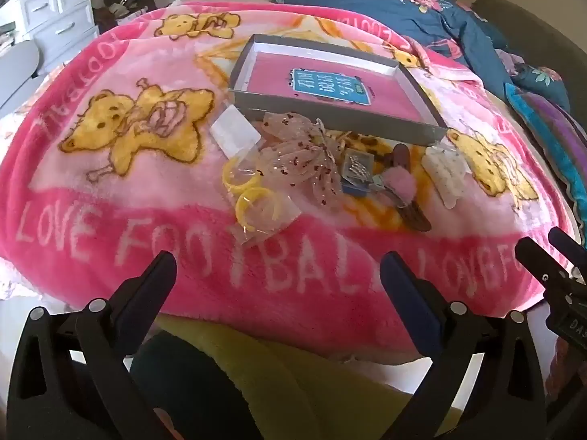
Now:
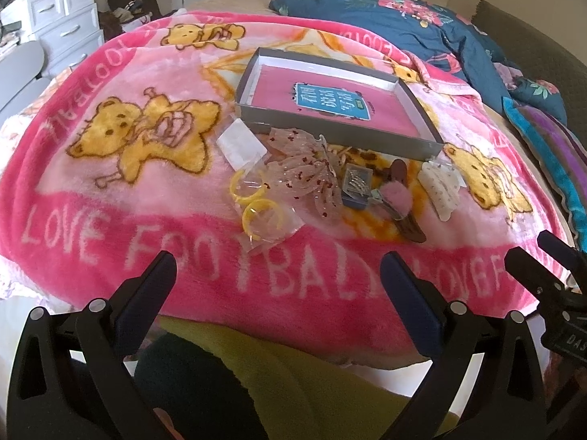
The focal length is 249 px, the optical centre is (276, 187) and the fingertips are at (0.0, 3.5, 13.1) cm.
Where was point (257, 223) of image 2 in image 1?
[251, 213]
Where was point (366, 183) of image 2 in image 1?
[367, 168]
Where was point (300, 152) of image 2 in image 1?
[296, 137]
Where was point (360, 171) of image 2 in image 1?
[361, 156]
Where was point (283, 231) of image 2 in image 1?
[279, 221]
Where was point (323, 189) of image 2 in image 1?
[321, 175]
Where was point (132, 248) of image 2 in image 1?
[123, 243]
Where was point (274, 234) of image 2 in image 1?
[270, 225]
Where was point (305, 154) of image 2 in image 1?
[301, 139]
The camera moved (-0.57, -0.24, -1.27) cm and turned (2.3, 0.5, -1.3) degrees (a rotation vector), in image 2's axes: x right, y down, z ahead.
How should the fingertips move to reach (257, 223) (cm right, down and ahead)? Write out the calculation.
In image 1: (251, 213)
Lens distortion: small
Corrected for the turn = (251, 213) rotated by (-2.3, -0.5, 1.3) degrees = (248, 223)
Parallax in x = 248 - 257 = -9 px, too small to triangulate
Depth ≈ 20.4 cm
Right of the camera = (x - centre x) × depth / focal length = (257 - 276) × 20.4 / 249 = -1.6 cm
Down from the camera = (y - centre y) × depth / focal length = (223 - 187) × 20.4 / 249 = 2.9 cm
Offset = (right, down, depth) - fingertips = (-1.6, 2.9, 20.4) - (0.0, 3.5, 13.1) = (-1.6, -0.6, 7.3) cm
Would the fingertips close on that exact spot? no
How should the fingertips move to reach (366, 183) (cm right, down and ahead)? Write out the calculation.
In image 1: (367, 168)
Lens distortion: small
Corrected for the turn = (367, 168) rotated by (-2.3, -0.5, 1.3) degrees = (365, 180)
Parallax in y = 180 - 183 = -3 px, too small to triangulate
Depth ≈ 24.8 cm
Right of the camera ≈ 9.4 cm
Down from the camera ≈ -0.4 cm
Offset = (right, down, depth) - fingertips = (9.4, -0.4, 24.8) - (0.0, 3.5, 13.1) = (9.4, -3.9, 11.7) cm
Would the fingertips close on that exact spot? no
